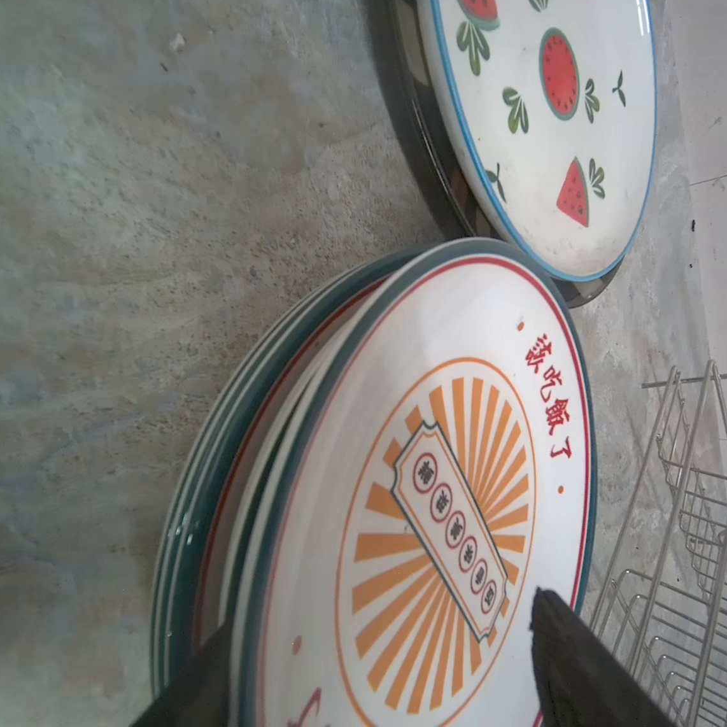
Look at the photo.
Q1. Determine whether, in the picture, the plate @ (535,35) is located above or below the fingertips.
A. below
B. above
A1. B

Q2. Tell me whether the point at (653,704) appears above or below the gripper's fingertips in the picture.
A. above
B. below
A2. B

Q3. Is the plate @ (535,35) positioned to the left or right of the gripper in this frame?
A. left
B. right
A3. B

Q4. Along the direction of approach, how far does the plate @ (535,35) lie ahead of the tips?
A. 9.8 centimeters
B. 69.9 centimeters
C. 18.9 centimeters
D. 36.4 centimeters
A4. C

